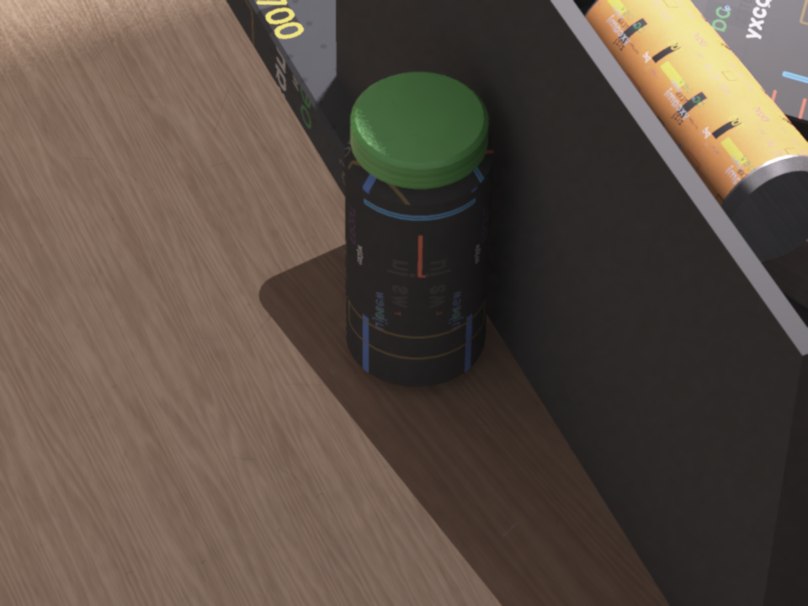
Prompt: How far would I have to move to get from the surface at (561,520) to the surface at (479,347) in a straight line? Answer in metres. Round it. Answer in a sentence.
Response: The straight-line distance between the surface at (561,520) and the surface at (479,347) is 0.1 m.

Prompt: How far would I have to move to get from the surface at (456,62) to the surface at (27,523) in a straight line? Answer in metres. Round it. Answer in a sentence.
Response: The straight-line distance between the surface at (456,62) and the surface at (27,523) is 1.2 m.

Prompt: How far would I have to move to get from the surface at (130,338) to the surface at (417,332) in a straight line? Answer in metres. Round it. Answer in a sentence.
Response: The straight-line distance between the surface at (130,338) and the surface at (417,332) is 1.3 m.

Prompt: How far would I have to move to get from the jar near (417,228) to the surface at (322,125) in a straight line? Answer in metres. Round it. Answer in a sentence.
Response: The straight-line distance between the jar near (417,228) and the surface at (322,125) is 0.2 m.

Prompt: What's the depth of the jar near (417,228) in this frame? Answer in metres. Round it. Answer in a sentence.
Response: The z-distance from the camera to the jar near (417,228) is 1.3 m.

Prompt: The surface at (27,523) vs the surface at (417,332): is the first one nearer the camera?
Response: No.

